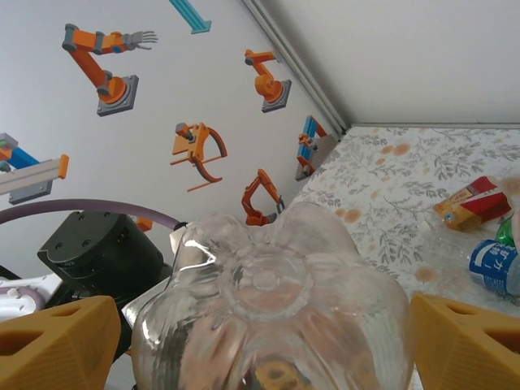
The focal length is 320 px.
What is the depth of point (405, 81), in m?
0.757
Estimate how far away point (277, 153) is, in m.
0.954
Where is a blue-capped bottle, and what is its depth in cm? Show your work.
Location: (493, 260)
Endpoints: (494, 240), (494, 290)
Size in pixels = 290 - 240 = 50 px
Actual size ≈ 6.4 cm
Distance = focal length * actual size / size in pixels = 320 * 6.4 / 50 = 41.0 cm
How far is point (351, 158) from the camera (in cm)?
86.2
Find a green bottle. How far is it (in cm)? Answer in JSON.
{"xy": [504, 235], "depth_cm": 43.4}
